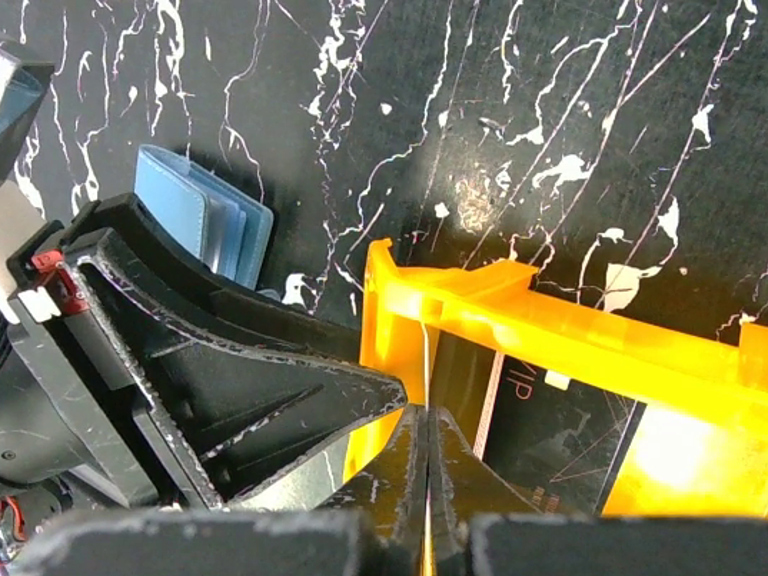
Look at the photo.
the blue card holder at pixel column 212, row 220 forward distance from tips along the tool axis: 14 cm.
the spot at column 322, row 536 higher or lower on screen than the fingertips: Lower.
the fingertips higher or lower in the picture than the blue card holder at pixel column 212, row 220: Lower.
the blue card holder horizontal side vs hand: Left.
